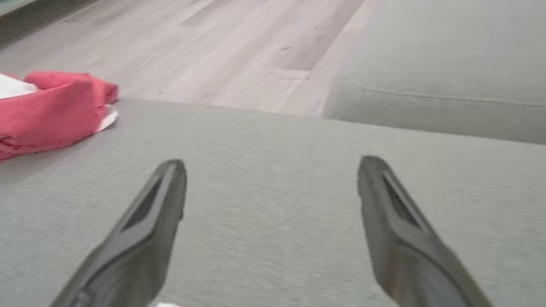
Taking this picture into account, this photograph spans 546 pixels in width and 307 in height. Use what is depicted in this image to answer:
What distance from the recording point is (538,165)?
327 mm

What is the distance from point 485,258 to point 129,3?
230.6 centimetres

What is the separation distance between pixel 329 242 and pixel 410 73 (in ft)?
1.035

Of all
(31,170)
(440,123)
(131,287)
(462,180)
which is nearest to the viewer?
(131,287)

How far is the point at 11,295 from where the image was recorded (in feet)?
0.951

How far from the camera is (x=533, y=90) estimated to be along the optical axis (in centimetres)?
46.0

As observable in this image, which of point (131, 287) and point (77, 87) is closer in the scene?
point (131, 287)

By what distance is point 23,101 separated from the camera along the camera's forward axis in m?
0.405

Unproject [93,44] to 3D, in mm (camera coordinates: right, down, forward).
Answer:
(-764, -464, 1787)

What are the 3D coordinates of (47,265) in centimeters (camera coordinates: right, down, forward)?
(-16.1, 8.0, 30.4)

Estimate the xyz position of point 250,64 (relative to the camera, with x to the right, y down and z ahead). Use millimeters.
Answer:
(-76, -295, 1406)

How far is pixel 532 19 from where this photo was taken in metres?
0.539

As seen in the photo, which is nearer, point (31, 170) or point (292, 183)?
point (292, 183)

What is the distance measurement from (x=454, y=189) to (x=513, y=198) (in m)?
0.038

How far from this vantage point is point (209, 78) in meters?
1.378

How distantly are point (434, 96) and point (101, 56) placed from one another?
1.497 metres

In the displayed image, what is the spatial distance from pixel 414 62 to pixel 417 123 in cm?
8.4

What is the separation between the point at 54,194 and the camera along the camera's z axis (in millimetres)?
373

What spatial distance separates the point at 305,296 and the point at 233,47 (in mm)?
1386

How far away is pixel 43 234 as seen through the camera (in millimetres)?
332

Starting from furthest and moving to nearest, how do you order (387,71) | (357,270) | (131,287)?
(387,71) > (357,270) > (131,287)

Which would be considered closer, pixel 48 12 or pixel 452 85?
pixel 452 85

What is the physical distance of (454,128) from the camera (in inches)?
19.26
